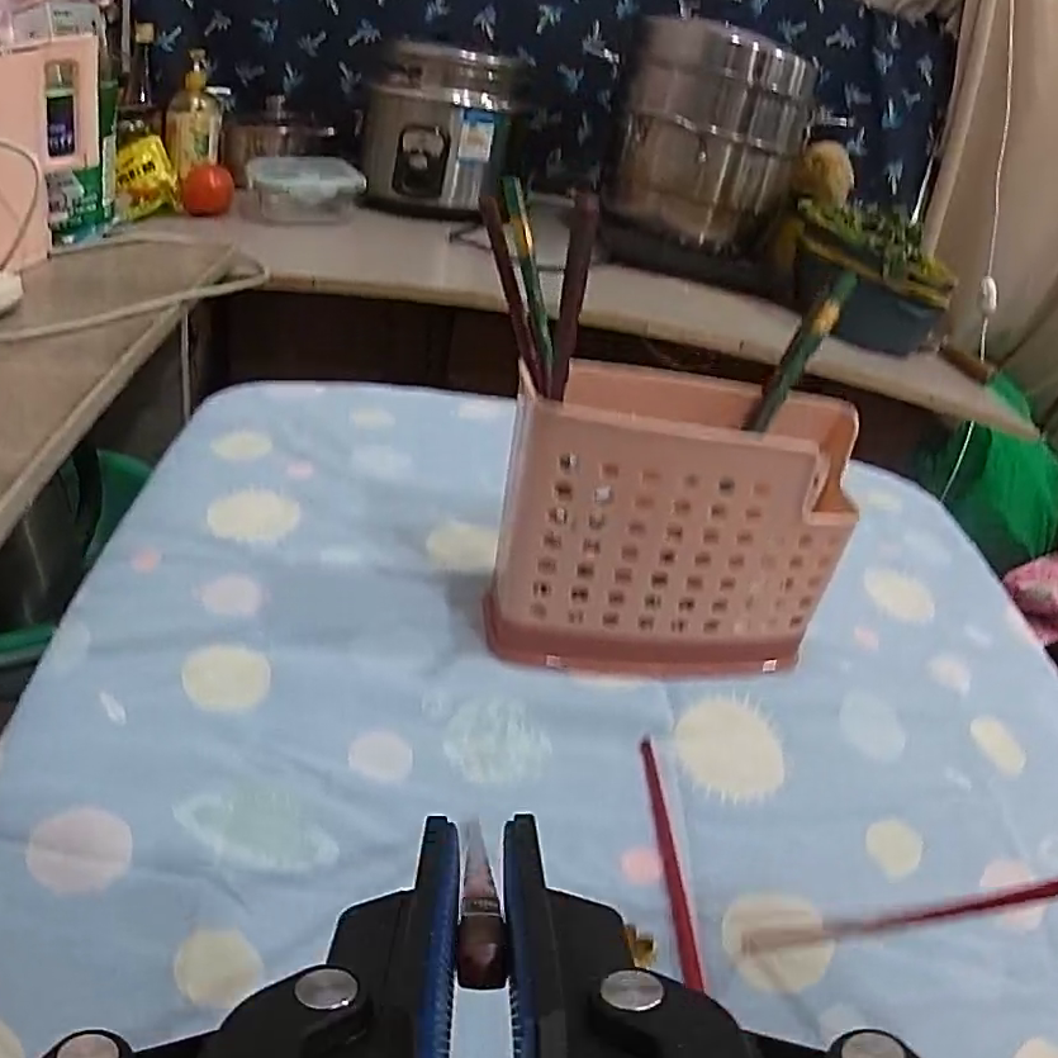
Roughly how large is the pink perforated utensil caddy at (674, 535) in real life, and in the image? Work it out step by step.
Real size ≈ 16.1 cm
Endpoints: (652, 674), (700, 377)
Size in the image = √((700 − 652)² + (674 − 377)²) = 301 px
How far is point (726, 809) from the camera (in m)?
0.356
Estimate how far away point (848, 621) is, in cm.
48.1
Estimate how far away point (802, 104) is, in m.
0.801
